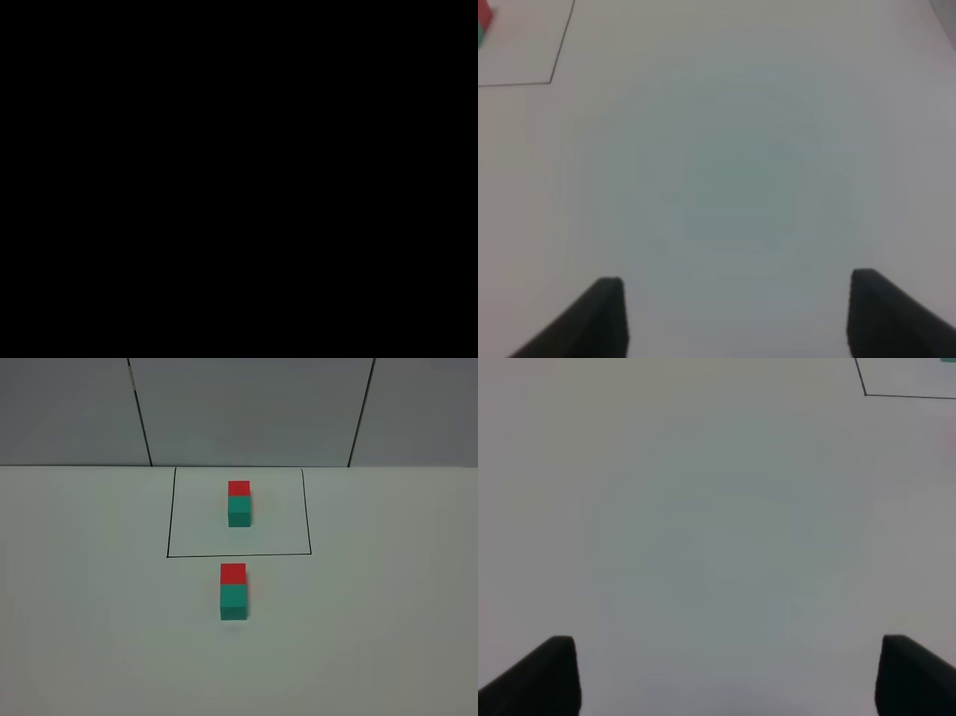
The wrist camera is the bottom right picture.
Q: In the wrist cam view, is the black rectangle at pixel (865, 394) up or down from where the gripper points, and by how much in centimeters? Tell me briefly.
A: Nudge it 5.3 centimetres up.
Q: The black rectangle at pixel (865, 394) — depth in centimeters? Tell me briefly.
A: Somewhere near 46.0 centimetres.
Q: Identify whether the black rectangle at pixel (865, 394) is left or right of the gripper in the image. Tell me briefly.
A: Pretty sure it's right.
